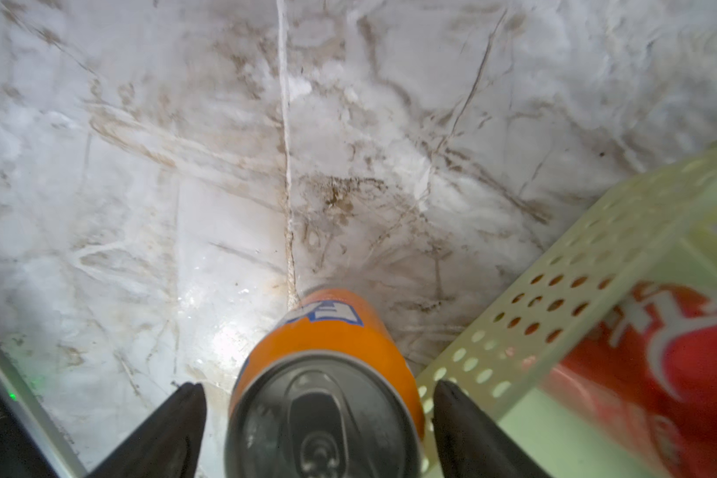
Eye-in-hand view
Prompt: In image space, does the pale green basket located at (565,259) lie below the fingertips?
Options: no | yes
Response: no

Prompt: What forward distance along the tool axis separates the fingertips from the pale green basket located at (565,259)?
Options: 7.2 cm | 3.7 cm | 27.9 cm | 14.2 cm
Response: 7.2 cm

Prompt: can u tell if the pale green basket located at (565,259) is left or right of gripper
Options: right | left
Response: right

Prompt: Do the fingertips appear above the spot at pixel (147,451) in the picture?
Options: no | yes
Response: yes

